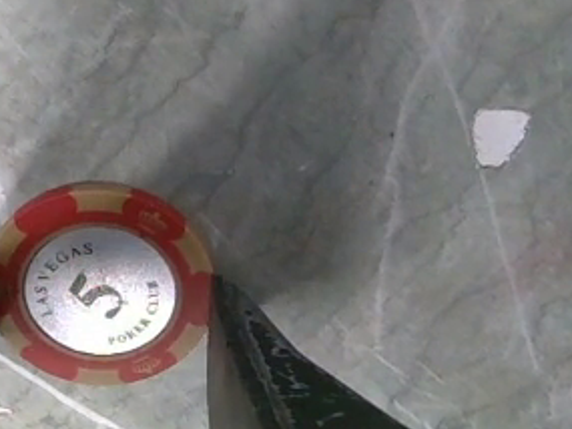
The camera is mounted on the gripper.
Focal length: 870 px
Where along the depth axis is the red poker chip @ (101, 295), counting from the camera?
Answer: 14.3 cm.
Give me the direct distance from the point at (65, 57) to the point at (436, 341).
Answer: 8.3 cm.
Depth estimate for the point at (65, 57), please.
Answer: 12.9 cm.
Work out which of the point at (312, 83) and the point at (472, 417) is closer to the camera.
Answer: The point at (312, 83).
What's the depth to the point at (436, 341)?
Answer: 16.1 cm.
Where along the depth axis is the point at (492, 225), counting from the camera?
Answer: 15.1 cm.
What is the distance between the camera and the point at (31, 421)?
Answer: 16.3 cm.
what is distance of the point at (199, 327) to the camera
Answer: 15.1 cm.
